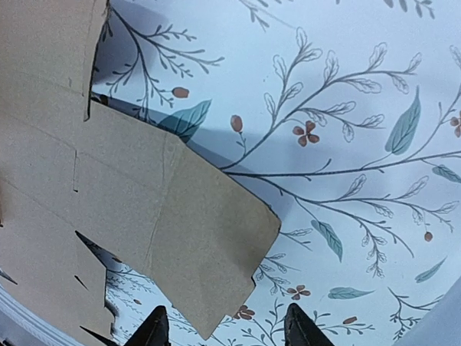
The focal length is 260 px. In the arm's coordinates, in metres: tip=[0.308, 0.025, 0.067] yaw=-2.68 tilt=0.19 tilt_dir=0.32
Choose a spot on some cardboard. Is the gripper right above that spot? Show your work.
Cardboard: at (80, 166)
Going straight down, the gripper lands at: (243, 241)
Error right in the picture: about -0.103 m
Error up in the picture: about 0.038 m
Picture right, in the arm's axes = (cos(yaw), sin(yaw)) = (cos(-2.68), sin(-2.68)) = (-0.895, -0.445)
Picture up, in the arm's axes = (-sin(yaw), cos(yaw)) = (0.445, -0.895)
Move = error right * picture right + error up * picture up = -0.103 * (-0.895, -0.445) + 0.038 * (0.445, -0.895) = (0.109, 0.012) m
Target = tip + move = (0.308, 0.025) + (0.109, 0.012) = (0.417, 0.037) m
Distance to move = sqrt(0.109^2 + 0.012^2) = 0.110 m
Lined up (within 0.02 m)? 0.110 >= 0.02, so no
